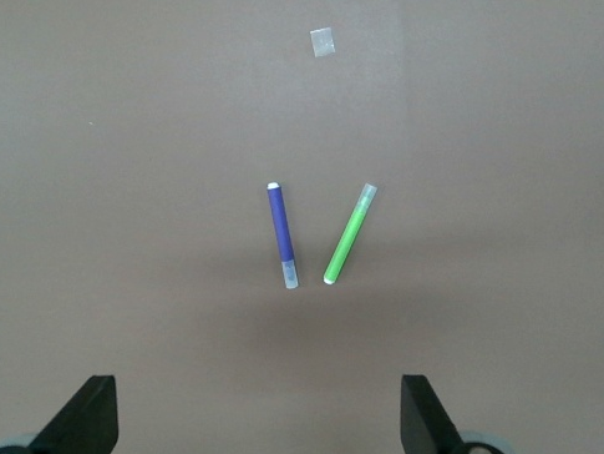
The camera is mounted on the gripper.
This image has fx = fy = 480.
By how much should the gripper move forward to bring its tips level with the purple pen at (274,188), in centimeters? 42.2 centimeters.
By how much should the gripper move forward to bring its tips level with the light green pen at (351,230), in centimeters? 41.6 centimeters.
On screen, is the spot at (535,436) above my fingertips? No.
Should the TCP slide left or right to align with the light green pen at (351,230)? Right.
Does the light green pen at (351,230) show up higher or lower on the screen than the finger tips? Higher.
